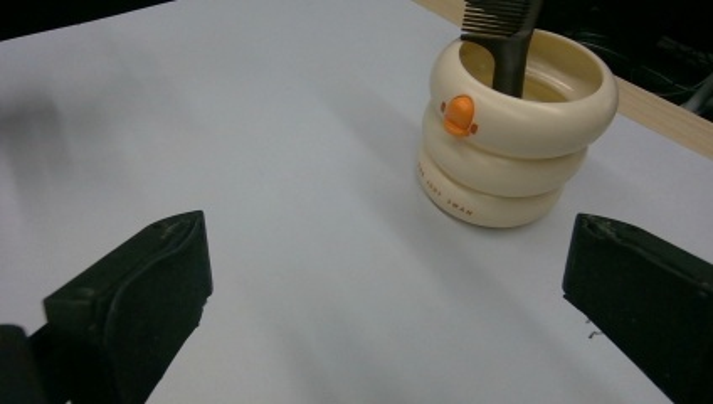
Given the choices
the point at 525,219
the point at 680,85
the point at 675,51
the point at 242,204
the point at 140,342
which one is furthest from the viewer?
the point at 675,51

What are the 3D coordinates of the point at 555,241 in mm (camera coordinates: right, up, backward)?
(134, -27, -244)

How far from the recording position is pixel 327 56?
39.3 cm

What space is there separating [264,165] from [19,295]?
0.173 meters

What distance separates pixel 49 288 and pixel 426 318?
9.12 inches

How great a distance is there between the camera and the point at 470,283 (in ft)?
0.740

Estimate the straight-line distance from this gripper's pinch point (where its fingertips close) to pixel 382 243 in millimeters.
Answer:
134

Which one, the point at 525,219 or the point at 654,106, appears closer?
the point at 525,219

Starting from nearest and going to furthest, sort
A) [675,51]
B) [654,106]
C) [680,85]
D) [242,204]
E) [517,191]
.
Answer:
1. [517,191]
2. [242,204]
3. [654,106]
4. [680,85]
5. [675,51]

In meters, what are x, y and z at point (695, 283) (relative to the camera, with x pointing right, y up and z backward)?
(0.057, -0.014, -0.061)

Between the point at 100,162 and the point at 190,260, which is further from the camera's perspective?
the point at 100,162

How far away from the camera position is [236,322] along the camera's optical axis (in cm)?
21.1

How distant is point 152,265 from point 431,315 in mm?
178

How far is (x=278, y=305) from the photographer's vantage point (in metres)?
0.218

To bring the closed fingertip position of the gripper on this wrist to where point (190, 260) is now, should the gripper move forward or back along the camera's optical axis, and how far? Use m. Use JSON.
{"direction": "back", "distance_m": 0.037}

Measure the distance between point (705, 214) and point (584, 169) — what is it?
0.081 metres

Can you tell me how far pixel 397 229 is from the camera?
0.251m

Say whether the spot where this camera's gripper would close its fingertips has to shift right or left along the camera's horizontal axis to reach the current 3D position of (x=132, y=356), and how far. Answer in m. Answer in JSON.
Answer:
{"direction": "left", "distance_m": 0.045}

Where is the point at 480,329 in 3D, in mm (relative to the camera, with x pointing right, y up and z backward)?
(71, -73, -208)

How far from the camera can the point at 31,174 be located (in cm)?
28.5

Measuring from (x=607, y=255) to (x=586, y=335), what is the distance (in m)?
0.163

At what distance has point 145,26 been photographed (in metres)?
0.435

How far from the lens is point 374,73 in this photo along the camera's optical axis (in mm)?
373

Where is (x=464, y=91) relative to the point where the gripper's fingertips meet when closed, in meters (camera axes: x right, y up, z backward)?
(0.048, 0.064, -0.079)

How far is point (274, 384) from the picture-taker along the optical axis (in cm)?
19.1

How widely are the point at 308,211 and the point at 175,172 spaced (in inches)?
4.50

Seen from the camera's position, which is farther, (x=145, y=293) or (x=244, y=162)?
(x=244, y=162)
